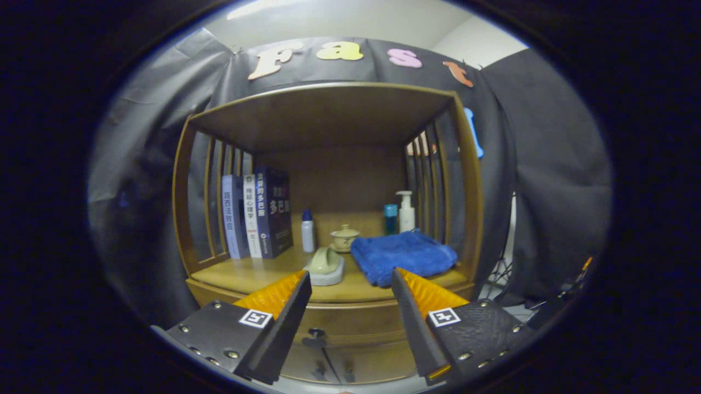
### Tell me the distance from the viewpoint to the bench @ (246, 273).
302 mm

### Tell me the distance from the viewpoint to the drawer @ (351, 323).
210 mm

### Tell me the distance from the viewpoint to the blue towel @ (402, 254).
289 mm

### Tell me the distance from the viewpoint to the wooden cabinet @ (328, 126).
403 mm

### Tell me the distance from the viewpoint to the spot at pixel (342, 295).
242 mm

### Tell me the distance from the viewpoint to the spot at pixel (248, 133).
367 mm

